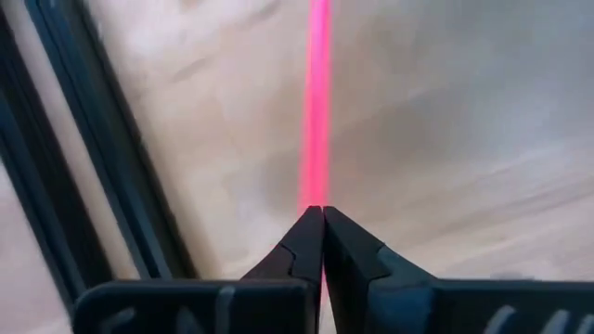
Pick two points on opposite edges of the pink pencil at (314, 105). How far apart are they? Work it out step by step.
Actual size ≈ 1.3 cm
Edges: (304, 105), (330, 106)
Size in pixels = √((330 − 304)² + (106 − 105)²) = 26 px
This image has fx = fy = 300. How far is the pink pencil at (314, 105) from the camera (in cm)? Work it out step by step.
Distance = focal length × actual size ÷ size in pixels = 300 × 1.3 ÷ 26 = 15.0 cm
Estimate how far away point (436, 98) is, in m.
0.138
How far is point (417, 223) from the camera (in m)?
0.146
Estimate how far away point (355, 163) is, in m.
0.149
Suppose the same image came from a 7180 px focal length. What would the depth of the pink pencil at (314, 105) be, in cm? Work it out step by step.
Distance = focal length × actual size ÷ size in pixels = 7180 × 1.3 ÷ 26 = 359.0 cm
